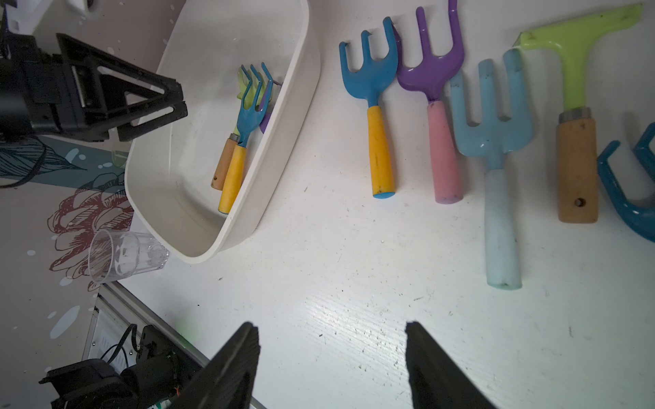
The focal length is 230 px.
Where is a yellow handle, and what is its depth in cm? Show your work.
Location: (378, 145)
Edge pixels: (375, 106), (384, 198)
Size in pixels = √((384 − 375)² + (198 − 106)²) = 92 px
Actual size ≈ 10.4 cm
Depth = focal length × actual size / size in pixels = 230 × 10.4 / 92 = 26.0 cm
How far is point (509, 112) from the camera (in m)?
0.23
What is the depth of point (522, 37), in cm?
20.7
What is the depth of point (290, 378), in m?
0.30
